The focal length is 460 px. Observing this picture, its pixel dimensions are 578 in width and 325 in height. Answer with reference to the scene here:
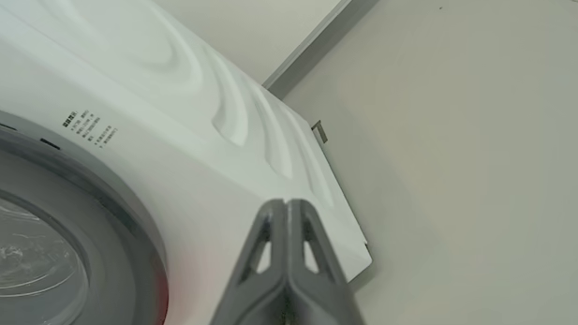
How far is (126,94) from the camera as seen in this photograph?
1.575ft

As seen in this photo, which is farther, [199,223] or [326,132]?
[326,132]

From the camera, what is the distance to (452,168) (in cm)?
66.9

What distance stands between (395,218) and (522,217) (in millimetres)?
186

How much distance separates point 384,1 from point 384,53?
176mm

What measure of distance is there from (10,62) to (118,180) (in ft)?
0.477

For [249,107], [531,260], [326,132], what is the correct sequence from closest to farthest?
[531,260] → [249,107] → [326,132]

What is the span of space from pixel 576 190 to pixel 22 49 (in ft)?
1.908

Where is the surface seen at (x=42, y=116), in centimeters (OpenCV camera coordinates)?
(-23.6, -4.4, 43.5)

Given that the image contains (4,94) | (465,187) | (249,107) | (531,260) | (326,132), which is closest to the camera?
(4,94)

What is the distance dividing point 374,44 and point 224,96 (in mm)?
422

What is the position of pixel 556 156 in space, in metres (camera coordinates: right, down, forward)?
(0.317, -0.006, 0.560)

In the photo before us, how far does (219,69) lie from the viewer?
859mm

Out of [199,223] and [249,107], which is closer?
[199,223]

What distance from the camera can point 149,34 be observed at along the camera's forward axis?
700 mm

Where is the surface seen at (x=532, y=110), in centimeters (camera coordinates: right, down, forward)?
(31.8, -6.6, 62.4)

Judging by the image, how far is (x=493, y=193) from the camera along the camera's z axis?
1.957 ft

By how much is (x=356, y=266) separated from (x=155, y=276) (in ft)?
0.908

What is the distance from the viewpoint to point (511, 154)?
2.002 ft

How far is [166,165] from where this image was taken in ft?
1.596

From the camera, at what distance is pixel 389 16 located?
3.367 ft

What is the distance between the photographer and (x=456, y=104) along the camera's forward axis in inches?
28.95

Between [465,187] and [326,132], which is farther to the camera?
[326,132]
